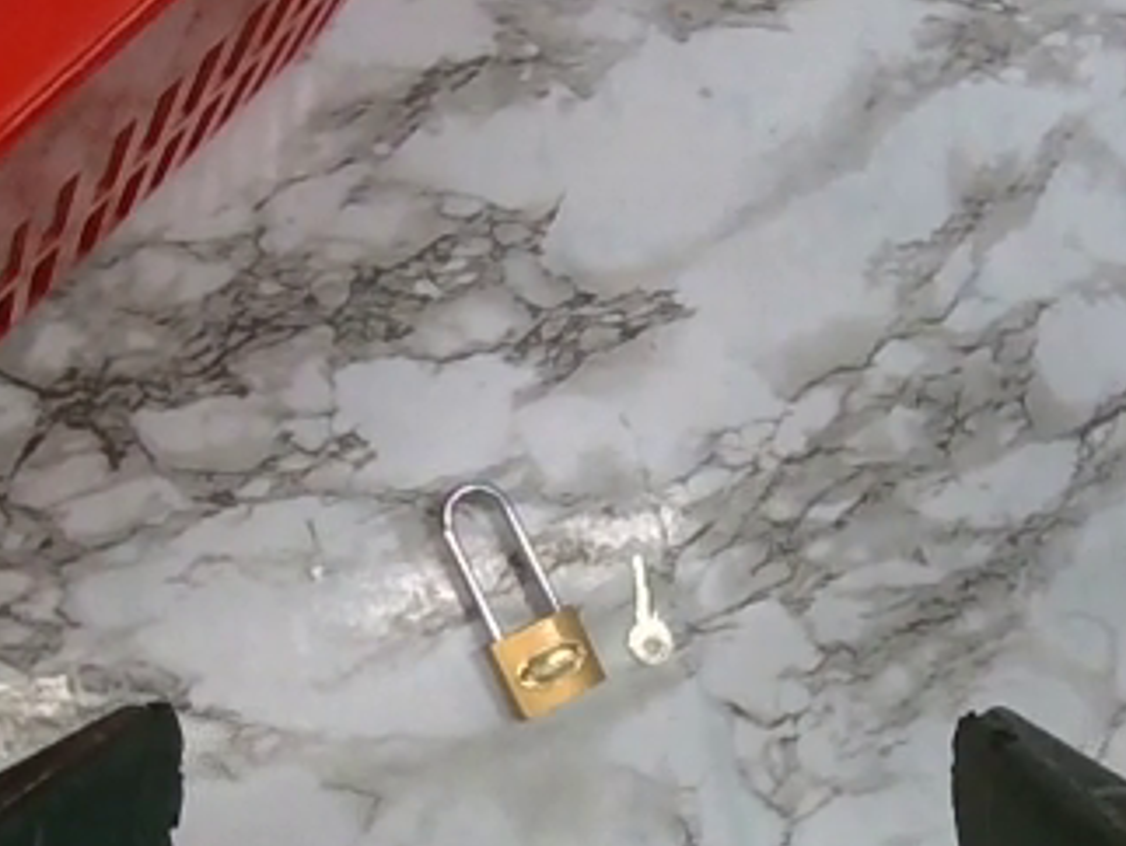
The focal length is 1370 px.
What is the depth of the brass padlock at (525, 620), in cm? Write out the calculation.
True span ≈ 7.4 cm
Endpoints: (459, 488), (565, 700)
Apparent span = √((565 − 459)² + (700 − 488)²) = 237 px
Distance from the camera = focal length × true span / apparent span = 1370 × 7.4 / 237 = 42.8 cm
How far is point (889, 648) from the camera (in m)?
0.476
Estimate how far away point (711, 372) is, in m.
0.467
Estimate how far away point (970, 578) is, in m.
0.493
